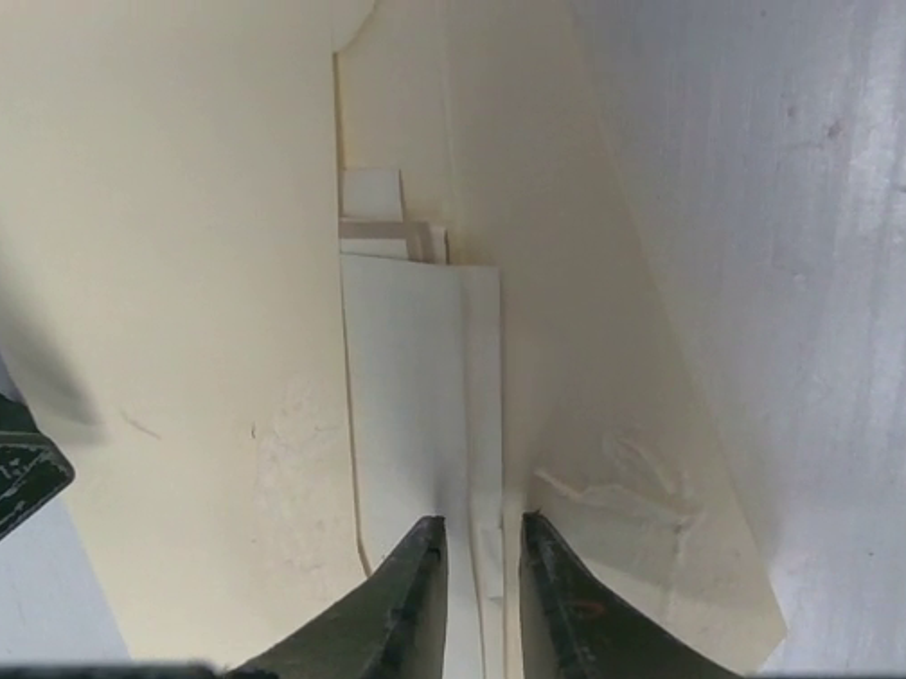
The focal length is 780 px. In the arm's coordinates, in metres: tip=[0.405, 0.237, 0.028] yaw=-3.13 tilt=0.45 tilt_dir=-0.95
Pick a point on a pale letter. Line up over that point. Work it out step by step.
Pale letter: at (417, 378)
Where the gripper would land: (493, 506)
Error right in the picture ≈ -0.015 m
Error up in the picture ≈ 0.027 m
Picture right, in the arm's axes = (cos(yaw), sin(yaw)) = (cos(-3.13), sin(-3.13)) = (-1.000, -0.012)
Picture up, in the arm's axes = (-sin(yaw), cos(yaw)) = (0.012, -1.000)
Move = error right × picture right + error up × picture up = -0.015 × (-1.000, -0.012) + 0.027 × (0.012, -1.000) = (0.015, -0.027) m
Goal = tip + move = (0.405, 0.237) + (0.015, -0.027) = (0.420, 0.210) m
Distance to move = √(0.015² + (-0.027)²) = 0.031 m
Lined up already (within 0.02 m)? 0.031 ≥ 0.02, so no
